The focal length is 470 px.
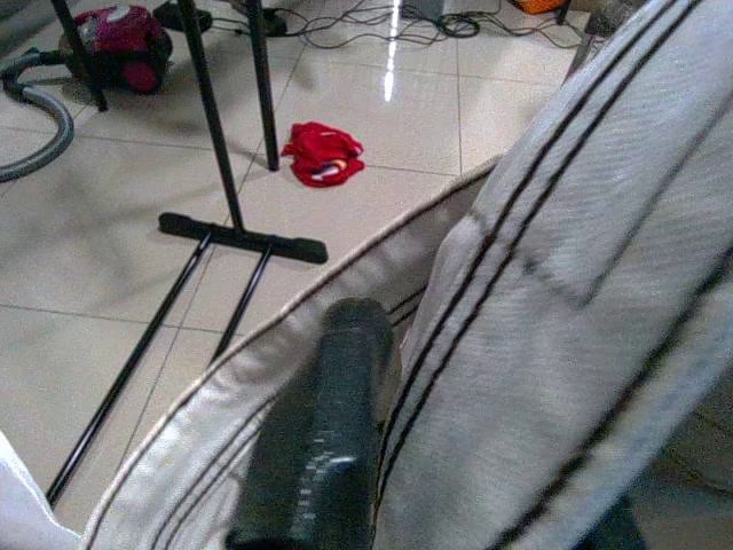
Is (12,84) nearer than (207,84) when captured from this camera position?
No

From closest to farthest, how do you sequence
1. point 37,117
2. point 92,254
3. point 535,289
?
point 535,289, point 92,254, point 37,117

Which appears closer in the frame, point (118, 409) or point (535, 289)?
point (535, 289)

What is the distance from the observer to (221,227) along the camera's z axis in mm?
945

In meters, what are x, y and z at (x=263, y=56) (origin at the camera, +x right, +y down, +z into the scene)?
(-0.208, -0.429, 0.909)

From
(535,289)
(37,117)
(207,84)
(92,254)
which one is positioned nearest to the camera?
(535,289)

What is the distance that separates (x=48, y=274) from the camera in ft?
2.905

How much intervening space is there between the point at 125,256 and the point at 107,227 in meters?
0.092

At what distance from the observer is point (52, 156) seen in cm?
105.3

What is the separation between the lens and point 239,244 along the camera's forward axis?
94.6cm

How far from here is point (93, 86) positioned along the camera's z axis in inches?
44.51

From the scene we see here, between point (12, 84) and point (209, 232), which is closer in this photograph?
point (209, 232)

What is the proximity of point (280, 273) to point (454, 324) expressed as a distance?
86.5 cm

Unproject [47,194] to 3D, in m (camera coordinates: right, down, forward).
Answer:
(-0.699, -0.174, 0.999)

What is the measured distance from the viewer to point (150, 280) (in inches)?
35.15

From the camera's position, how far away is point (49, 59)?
1.208 meters

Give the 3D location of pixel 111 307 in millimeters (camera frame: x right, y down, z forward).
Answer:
(-477, 61, 854)

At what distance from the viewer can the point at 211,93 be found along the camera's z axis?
0.729 meters

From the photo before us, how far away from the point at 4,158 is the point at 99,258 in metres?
0.403

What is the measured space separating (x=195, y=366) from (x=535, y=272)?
82.1 cm

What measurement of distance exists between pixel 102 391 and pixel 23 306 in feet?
0.807

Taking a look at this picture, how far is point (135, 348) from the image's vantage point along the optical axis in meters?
0.808

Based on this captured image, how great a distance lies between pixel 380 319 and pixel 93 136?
127.8 centimetres
